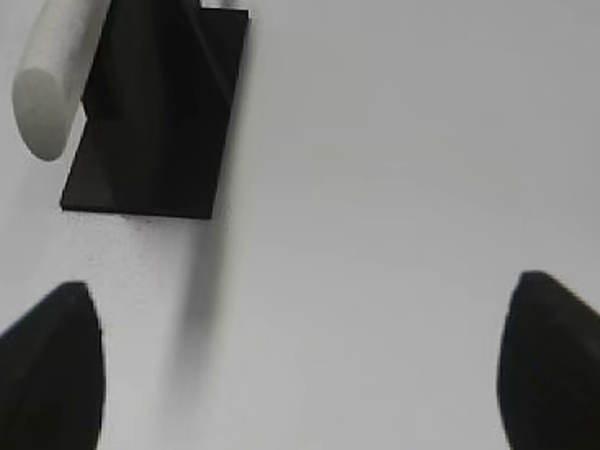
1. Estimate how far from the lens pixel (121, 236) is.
Approx. 401 mm
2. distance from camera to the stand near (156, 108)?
Approx. 392 mm
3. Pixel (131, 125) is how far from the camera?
Approx. 357 mm
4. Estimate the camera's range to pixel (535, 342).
Approx. 103 mm
